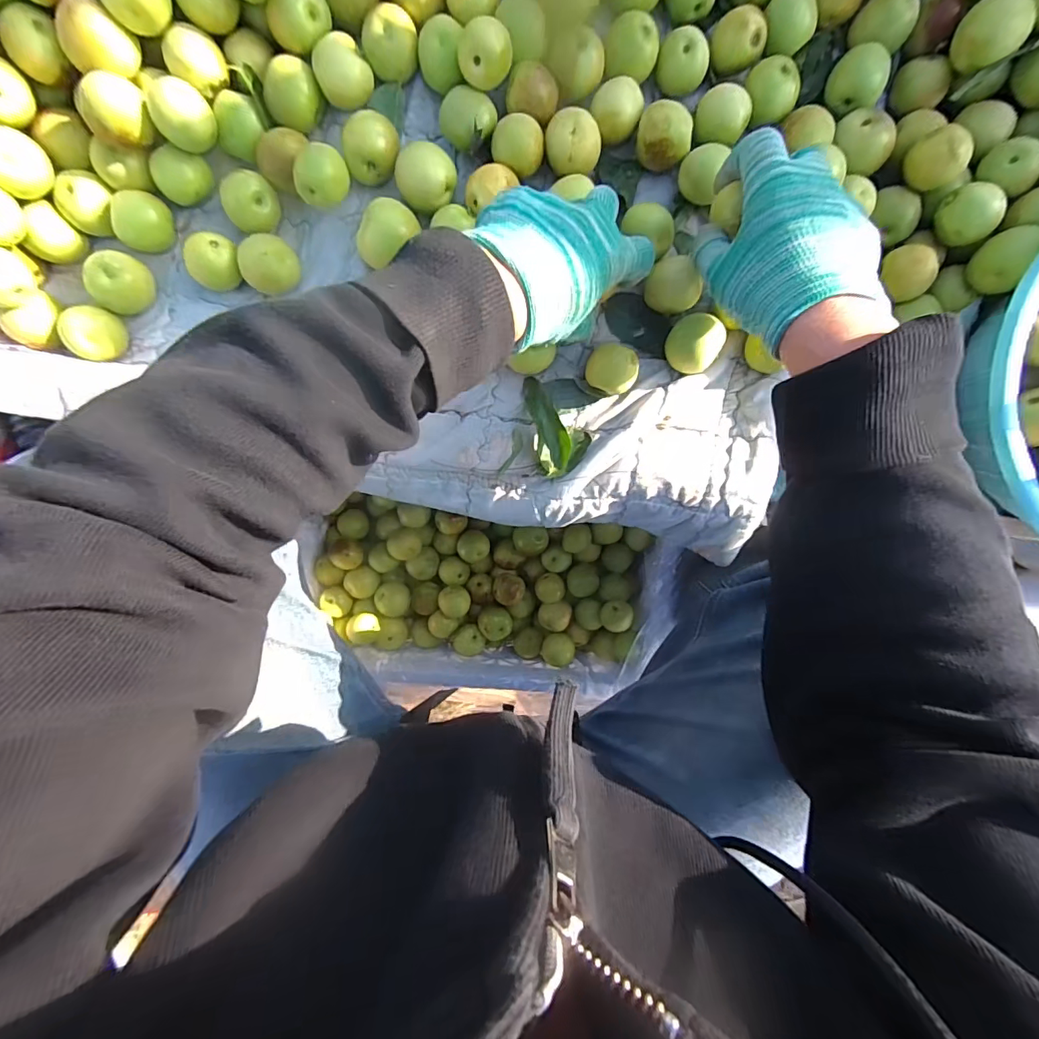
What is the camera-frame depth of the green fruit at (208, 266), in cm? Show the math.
Edge pixels: (212, 232), (212, 291)
Actual span across the view ≈ 4.1 cm
Apparent span = 291 - 232 = 59 px
Focal length ≈ 480 px
Depth = focal length × actual span / apparent span = 480 × 4.1 / 59 = 33.4 cm
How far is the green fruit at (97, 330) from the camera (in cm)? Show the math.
Edge pixels: (56, 333), (129, 333)
Actual span across the view ≈ 5.1 cm
Apparent span = 129 - 56 = 73 px
Depth = focal length × actual span / apparent span = 480 × 5.1 / 73 = 33.5 cm
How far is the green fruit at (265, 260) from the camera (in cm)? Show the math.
Edge pixels: (237, 264), (300, 264)
Actual span across the view ≈ 4.4 cm
Apparent span = 300 - 237 = 63 px
Depth = focal length × actual span / apparent span = 480 × 4.4 / 63 = 33.5 cm
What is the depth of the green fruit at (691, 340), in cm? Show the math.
Edge pixels: (664, 342), (725, 342)
Actual span across the view ≈ 4.3 cm
Apparent span = 725 - 664 = 61 px
Depth = focal length × actual span / apparent span = 480 × 4.3 / 61 = 33.8 cm
